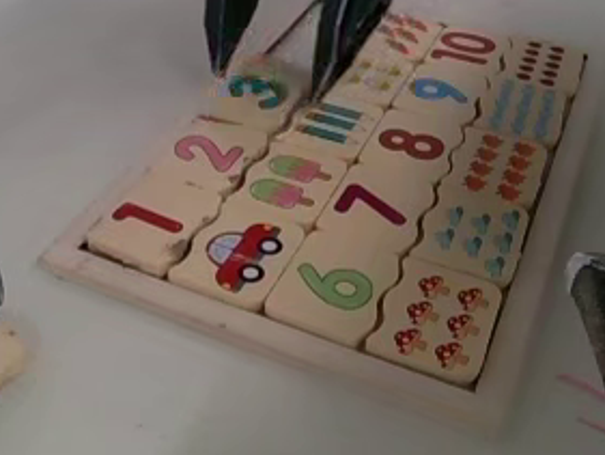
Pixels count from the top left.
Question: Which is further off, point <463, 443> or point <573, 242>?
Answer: point <573, 242>

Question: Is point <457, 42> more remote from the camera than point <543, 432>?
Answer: Yep

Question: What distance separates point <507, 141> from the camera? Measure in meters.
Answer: 0.291

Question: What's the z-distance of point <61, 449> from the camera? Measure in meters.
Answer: 0.192

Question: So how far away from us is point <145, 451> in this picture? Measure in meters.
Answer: 0.193

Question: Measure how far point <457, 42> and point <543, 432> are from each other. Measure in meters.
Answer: 0.183

